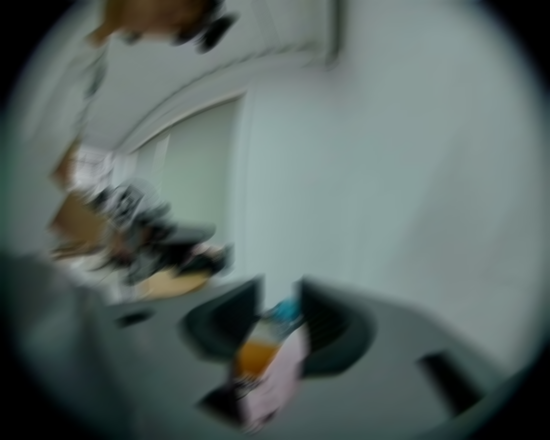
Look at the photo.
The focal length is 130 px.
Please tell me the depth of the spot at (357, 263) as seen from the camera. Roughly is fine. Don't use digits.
seventy-eight centimetres

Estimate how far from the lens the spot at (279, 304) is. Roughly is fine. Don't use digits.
eighty-seven centimetres

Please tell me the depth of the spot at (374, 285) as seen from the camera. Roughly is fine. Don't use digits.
fifty-five centimetres

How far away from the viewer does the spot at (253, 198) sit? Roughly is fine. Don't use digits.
one hundred eight centimetres

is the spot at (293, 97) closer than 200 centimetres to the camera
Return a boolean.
true

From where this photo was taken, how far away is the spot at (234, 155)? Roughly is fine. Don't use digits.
one hundred thirteen centimetres

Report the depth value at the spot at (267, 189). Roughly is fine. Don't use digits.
one hundred five centimetres

